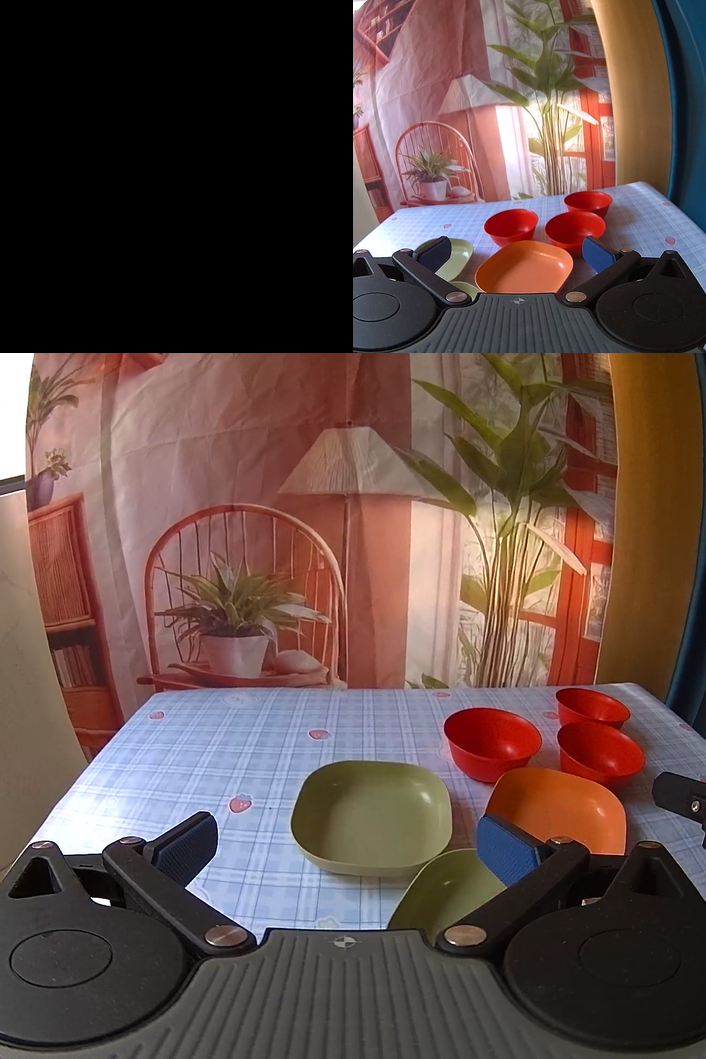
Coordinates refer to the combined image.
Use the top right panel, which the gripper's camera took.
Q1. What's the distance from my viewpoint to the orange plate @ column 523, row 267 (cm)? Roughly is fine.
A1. about 34 cm

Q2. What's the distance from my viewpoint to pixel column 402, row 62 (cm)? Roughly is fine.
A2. about 65 cm

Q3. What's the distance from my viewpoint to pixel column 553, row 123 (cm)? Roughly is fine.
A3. about 67 cm

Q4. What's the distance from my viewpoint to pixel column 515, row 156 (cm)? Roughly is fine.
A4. about 73 cm

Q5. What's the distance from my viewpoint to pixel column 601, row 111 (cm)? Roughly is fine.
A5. about 63 cm

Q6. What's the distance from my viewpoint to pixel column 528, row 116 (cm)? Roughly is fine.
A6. about 67 cm

